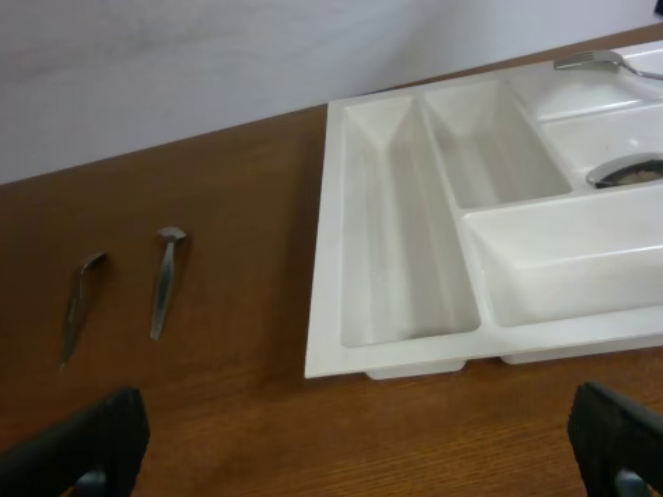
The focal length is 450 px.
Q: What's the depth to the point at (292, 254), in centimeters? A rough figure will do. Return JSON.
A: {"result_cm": 37}
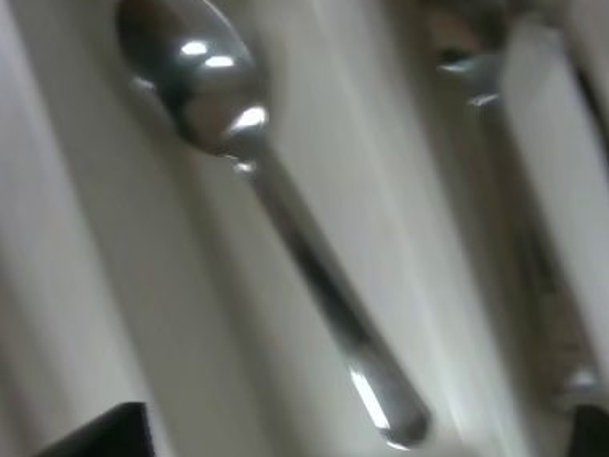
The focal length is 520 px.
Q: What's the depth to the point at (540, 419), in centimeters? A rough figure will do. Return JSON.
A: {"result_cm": 18}
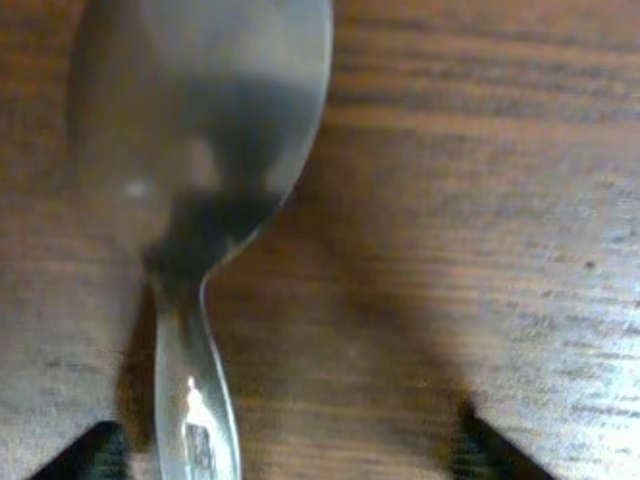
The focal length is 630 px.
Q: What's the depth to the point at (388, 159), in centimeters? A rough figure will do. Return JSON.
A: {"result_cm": 8}
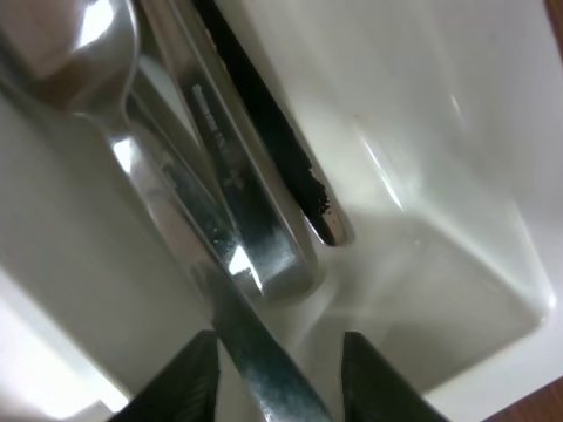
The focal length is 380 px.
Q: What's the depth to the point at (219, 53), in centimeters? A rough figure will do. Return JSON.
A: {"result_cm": 11}
